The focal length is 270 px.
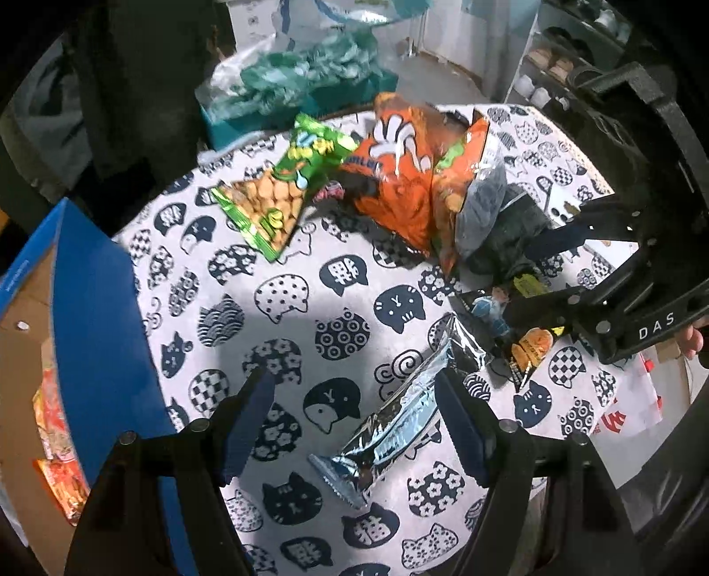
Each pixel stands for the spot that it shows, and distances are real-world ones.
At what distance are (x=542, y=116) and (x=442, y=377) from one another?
1.634 feet

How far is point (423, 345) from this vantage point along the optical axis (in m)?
0.197

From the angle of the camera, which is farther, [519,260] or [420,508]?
[519,260]

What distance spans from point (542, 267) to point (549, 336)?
103mm

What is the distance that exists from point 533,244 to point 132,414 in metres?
0.303

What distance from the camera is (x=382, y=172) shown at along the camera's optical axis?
18.0 centimetres

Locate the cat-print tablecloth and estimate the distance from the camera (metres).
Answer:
[283, 292], 0.198 metres

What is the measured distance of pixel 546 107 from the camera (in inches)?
25.62

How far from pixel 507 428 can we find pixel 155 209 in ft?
1.032

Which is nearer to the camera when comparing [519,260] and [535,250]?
[535,250]

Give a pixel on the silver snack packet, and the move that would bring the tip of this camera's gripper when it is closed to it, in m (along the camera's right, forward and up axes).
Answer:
(394,425), offset (0.024, 0.015, -0.039)

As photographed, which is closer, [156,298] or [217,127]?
[156,298]

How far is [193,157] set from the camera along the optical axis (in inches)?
12.34

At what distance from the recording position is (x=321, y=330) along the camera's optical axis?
191 millimetres

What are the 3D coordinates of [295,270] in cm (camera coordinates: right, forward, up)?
(-4.4, 20.7, 2.2)

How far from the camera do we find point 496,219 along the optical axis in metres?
0.196

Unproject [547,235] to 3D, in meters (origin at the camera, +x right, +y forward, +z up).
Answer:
(0.143, 0.158, 0.047)

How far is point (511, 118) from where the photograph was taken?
28.9 cm

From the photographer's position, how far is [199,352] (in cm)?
17.2
